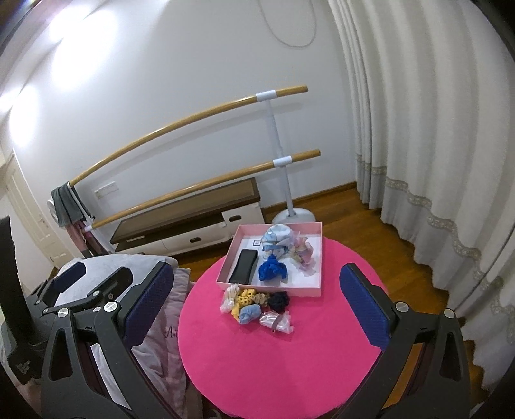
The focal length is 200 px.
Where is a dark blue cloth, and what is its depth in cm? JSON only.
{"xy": [270, 268], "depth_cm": 51.3}
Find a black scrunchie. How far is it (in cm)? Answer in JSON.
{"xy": [277, 301], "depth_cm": 44.3}
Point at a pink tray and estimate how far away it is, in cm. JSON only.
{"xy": [244, 238], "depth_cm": 70.4}
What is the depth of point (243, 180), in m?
1.713
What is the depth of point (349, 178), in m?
1.787
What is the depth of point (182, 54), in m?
1.036
